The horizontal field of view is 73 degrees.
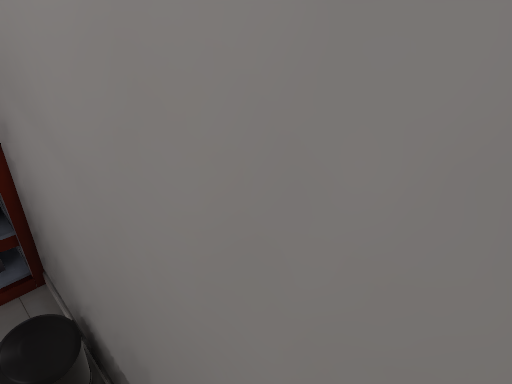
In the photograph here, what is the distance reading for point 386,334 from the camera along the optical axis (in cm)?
22.9

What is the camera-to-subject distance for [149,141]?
369mm

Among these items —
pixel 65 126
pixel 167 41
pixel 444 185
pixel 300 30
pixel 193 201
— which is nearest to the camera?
pixel 444 185

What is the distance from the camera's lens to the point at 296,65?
7.90 inches

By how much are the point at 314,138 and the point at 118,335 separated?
0.90 metres

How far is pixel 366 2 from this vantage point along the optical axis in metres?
0.16

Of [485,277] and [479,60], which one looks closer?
[479,60]

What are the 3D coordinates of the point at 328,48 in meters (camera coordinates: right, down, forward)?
(0.038, -0.076, 0.183)

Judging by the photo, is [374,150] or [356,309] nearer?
[374,150]

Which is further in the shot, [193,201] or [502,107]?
[193,201]

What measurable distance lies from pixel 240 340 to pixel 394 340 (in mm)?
210

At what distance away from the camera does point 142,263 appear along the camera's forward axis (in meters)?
0.54

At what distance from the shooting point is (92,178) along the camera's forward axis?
560 millimetres

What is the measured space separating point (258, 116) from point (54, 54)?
390mm

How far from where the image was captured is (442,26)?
143 mm

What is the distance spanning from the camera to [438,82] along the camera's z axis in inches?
5.97

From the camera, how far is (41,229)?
3.898 feet

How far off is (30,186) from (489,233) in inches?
45.63

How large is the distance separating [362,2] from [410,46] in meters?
0.03

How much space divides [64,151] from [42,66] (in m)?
0.15

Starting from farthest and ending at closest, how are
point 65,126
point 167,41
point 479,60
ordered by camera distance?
point 65,126
point 167,41
point 479,60

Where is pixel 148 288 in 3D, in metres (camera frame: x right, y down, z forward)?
(-0.176, 0.158, 0.565)

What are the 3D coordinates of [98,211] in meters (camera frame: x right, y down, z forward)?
(-0.277, 0.034, 0.607)
